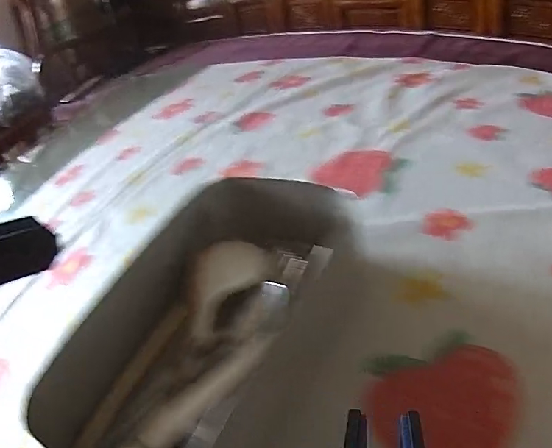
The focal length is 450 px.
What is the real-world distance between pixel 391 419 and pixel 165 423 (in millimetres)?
114

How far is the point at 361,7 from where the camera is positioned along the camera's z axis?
123.3 cm

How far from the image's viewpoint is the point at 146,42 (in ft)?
5.86

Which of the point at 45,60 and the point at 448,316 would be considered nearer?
the point at 448,316

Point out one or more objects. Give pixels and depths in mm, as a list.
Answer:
- grey rectangular tray (91, 363): 243 mm

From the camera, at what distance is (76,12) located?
1.60 meters

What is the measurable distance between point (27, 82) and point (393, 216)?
1.80 metres

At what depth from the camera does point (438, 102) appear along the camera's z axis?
0.46 metres

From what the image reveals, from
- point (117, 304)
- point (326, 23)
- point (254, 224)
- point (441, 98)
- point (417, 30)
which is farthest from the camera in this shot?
point (326, 23)

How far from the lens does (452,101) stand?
0.45 metres

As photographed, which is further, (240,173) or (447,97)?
(447,97)

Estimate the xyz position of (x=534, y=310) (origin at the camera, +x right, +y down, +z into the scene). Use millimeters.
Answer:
(143, 45, 220)

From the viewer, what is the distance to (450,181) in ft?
1.10

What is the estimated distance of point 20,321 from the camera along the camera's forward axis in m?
0.35

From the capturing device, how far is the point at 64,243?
17.09 inches

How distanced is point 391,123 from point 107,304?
12.45 inches

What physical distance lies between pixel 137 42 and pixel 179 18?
194 mm

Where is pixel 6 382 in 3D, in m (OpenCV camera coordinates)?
(-0.223, 0.108, 0.300)
